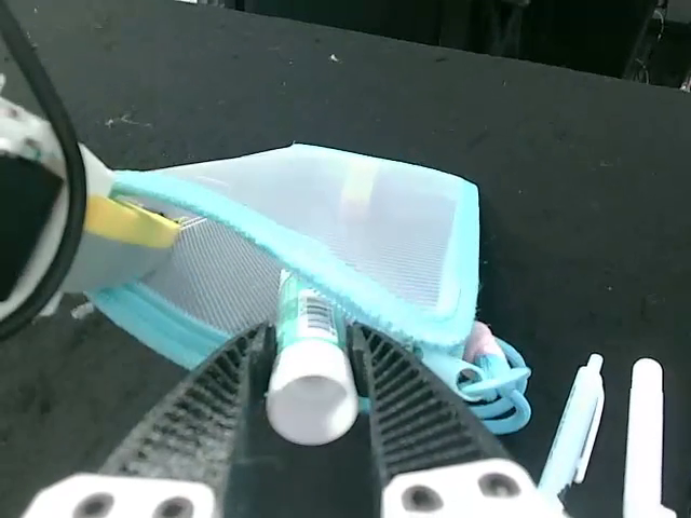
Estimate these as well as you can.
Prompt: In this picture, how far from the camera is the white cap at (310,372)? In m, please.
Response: Close to 0.112 m.

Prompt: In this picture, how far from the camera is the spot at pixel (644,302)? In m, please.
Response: Close to 0.255 m.

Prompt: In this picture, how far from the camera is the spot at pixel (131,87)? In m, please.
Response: Close to 0.397 m.

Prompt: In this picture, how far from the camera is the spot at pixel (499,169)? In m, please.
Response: Close to 0.321 m.

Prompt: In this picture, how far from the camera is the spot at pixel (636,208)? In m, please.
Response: Close to 0.295 m.

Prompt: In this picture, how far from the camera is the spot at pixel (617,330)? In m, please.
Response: Close to 0.246 m.

